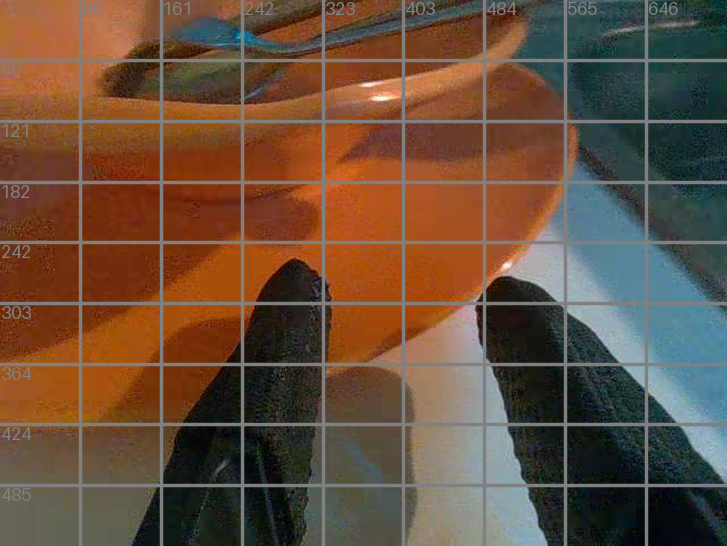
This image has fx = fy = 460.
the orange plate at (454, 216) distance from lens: 15 centimetres.
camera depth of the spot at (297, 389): 7 centimetres.
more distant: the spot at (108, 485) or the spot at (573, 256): The spot at (573, 256).
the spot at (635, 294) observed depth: 15 centimetres.
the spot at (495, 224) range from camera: 15 centimetres.
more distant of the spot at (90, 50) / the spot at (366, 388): The spot at (90, 50).
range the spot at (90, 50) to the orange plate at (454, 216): 13 centimetres.
